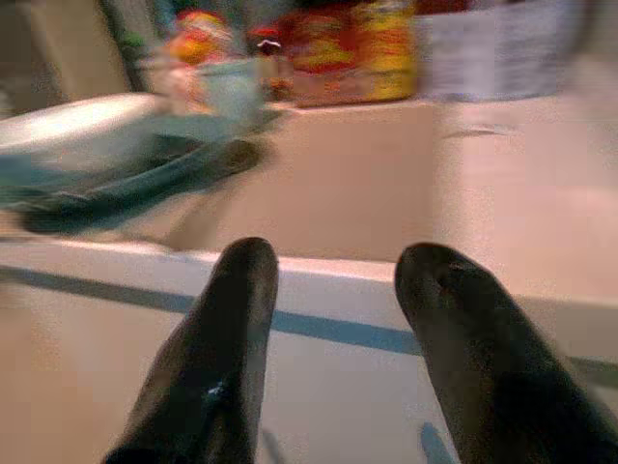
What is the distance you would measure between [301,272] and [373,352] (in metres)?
0.072

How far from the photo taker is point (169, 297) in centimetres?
25.3

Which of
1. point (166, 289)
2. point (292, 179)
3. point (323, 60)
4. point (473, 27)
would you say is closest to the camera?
point (166, 289)

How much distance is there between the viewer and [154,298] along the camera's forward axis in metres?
0.263

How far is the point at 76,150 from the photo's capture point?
28.8cm

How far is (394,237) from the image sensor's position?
21.6 centimetres

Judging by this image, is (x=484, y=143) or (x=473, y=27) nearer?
(x=484, y=143)

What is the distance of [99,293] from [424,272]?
27.6 centimetres

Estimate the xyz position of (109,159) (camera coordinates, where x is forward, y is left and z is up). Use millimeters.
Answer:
(311, 159, 54)

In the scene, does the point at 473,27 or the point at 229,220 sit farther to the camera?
the point at 473,27

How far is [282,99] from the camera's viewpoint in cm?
54.6

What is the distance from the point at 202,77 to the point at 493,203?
0.342 meters

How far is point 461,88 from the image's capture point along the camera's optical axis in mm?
424

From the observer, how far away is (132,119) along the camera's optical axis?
0.310 meters

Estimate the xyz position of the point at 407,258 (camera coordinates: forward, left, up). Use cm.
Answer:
(9.6, -2.4, -0.8)

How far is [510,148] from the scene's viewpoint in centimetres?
30.0

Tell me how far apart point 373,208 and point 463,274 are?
0.173 metres

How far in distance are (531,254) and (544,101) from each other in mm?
272

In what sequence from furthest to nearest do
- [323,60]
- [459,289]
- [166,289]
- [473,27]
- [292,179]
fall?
1. [323,60]
2. [473,27]
3. [292,179]
4. [166,289]
5. [459,289]

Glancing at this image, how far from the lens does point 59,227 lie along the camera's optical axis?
0.290m

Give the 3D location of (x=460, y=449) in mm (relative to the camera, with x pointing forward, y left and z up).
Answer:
(71, -28, -40)

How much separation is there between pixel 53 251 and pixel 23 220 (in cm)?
6.4

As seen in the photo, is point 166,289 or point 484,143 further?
point 484,143
